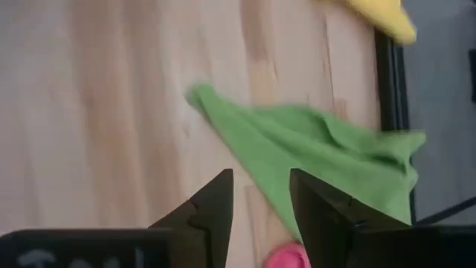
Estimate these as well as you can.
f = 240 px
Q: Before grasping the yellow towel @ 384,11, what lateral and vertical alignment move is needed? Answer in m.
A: right 0.194 metres / up 0.101 metres
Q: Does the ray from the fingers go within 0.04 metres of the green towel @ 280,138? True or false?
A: false
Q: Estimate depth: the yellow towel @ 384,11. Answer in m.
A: 0.336 metres
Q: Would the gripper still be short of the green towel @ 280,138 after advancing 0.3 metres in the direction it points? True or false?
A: false
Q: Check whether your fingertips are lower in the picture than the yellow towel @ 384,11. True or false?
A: true
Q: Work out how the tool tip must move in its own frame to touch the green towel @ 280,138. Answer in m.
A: right 0.038 metres / down 0.050 metres / forward 0.174 metres
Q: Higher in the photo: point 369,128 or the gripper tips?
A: point 369,128
